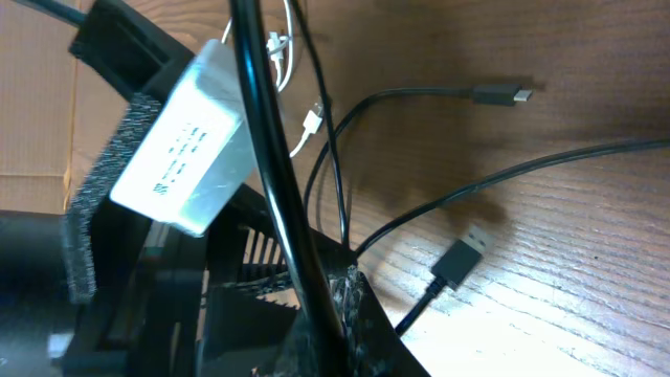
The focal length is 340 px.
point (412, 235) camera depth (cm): 20.5
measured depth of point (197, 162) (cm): 8.3
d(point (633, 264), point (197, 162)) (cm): 17.3
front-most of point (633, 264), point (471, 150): point (633, 264)
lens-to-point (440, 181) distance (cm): 19.4
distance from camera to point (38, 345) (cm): 9.8
